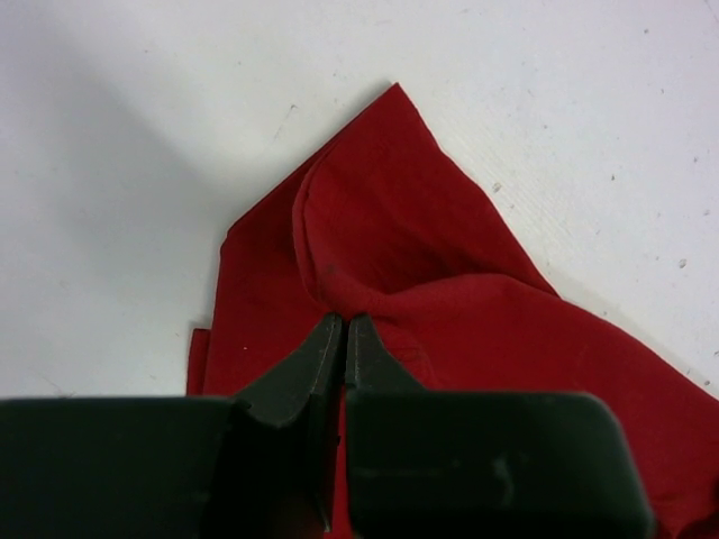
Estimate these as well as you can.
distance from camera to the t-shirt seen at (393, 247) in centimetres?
27.6 cm
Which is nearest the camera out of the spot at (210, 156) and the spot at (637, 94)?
The spot at (210, 156)
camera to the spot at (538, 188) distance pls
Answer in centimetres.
30.6 cm
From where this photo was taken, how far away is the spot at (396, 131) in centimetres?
26.7 cm
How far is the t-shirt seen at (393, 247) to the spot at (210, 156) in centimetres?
12.0 cm
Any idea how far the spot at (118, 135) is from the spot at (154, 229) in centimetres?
5.3 cm
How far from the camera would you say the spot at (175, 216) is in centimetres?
24.5 cm
